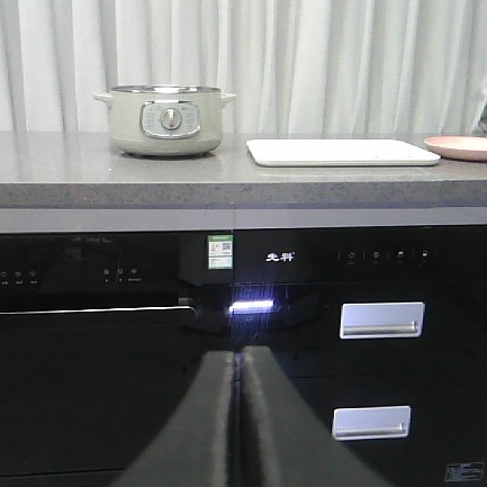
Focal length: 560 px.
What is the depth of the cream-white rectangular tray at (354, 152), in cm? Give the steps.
Real size ~ 38.7 cm
Opposite edges: (251, 152), (434, 152)
Size in the image = 434 - 251 = 183 px
Distance from the camera = focal length * real size / size in the image = 560 * 38.7 / 183 = 118.4 cm
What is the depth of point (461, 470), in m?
1.234
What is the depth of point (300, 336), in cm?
108.3
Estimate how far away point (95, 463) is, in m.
1.126
